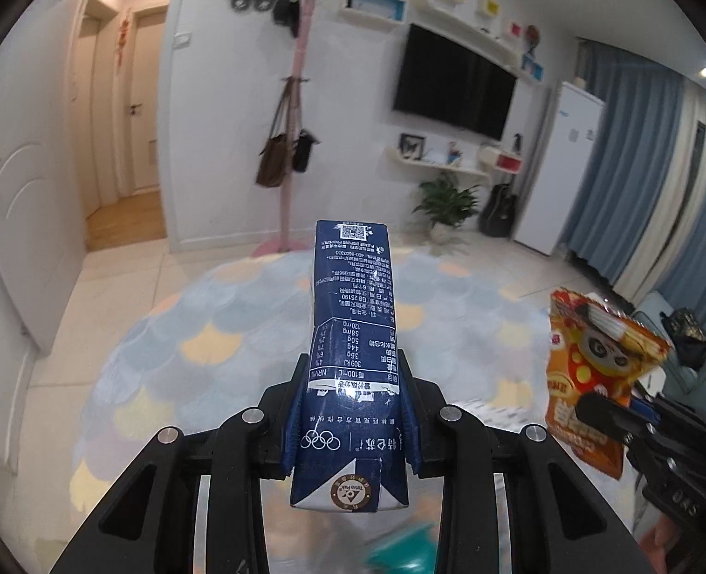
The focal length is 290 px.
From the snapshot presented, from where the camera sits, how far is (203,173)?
1.346m

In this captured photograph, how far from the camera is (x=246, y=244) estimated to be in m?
1.705

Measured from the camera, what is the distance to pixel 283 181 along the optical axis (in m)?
1.356

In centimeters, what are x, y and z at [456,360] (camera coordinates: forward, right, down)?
(26.5, 10.3, 7.2)

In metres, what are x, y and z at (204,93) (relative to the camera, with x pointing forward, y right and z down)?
(1.077, -0.760, -0.995)

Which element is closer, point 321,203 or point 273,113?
point 273,113

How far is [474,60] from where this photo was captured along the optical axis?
4.520ft

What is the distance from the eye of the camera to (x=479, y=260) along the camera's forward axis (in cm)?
206.3

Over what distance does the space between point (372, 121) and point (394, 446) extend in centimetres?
179.9

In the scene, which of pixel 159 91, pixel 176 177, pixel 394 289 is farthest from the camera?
pixel 176 177

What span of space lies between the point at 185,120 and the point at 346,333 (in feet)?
5.281

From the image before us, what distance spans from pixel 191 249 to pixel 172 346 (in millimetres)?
1629

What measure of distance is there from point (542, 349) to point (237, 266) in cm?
38.3

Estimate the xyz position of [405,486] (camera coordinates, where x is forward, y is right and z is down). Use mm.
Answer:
(75, 17, 64)

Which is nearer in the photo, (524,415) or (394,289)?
(524,415)

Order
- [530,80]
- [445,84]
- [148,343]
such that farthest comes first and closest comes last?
[530,80] > [445,84] > [148,343]

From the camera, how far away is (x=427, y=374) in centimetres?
24.7

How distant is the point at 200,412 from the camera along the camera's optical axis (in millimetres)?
184

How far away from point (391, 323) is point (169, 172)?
65.82 inches

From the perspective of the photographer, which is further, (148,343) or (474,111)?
(474,111)

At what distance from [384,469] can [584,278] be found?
10.491ft

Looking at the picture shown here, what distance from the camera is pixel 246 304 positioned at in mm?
280

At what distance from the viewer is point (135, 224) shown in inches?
69.43
